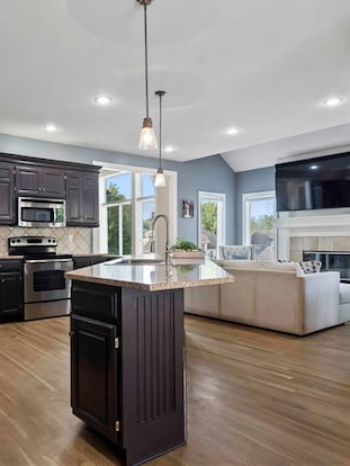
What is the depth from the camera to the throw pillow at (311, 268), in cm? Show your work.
Edges: (298, 264), (321, 262)
Actual size parallel to the image plane ≈ 27.2 cm
Apparent size = √((321 − 298)² + (264 − 262)²) = 23 px
Focal length ≈ 400 px
Distance = focal length × actual size / apparent size = 400 × 27.2 / 23 = 473.0 cm
